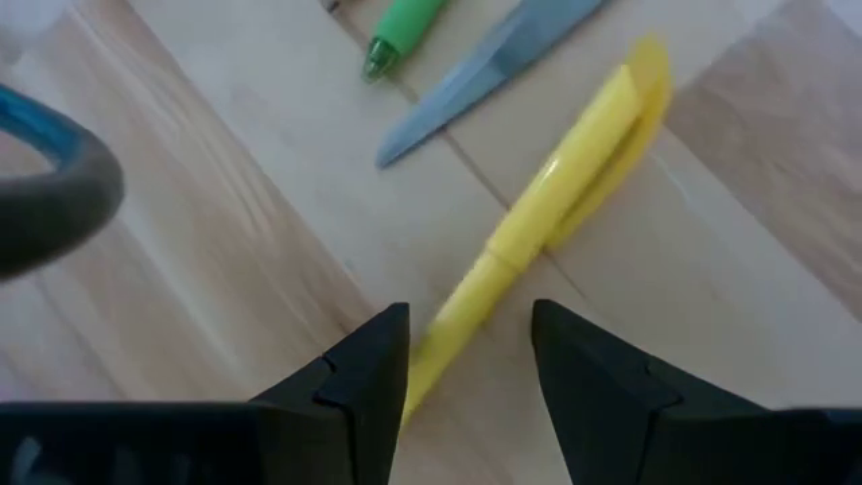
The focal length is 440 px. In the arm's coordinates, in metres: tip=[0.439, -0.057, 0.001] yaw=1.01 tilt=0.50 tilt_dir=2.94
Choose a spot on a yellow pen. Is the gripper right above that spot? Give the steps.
Yellow pen: at (565, 175)
Going straight down, the gripper lands at: (474, 322)
Offset right in the picture ~ 0.023 m
Offset up in the picture ~ 0.035 m
Picture right, in the arm's axes = (cos(yaw), sin(yaw)) = (cos(1.01), sin(1.01)) = (0.532, 0.847)
Picture up, in the arm's axes = (-sin(yaw), cos(yaw)) = (-0.847, 0.532)
Move = offset right * picture right + offset up * picture up = 0.023 * (0.532, 0.847) + 0.035 * (-0.847, 0.532) = (-0.017, 0.038) m
Target = tip + move = (0.439, -0.057) + (-0.017, 0.038) = (0.422, -0.019) m
Distance to move = sqrt((-0.017)**2 + 0.038**2) = 0.042 m
Lined up (within 0.02 m)? 0.042 >= 0.02, so no
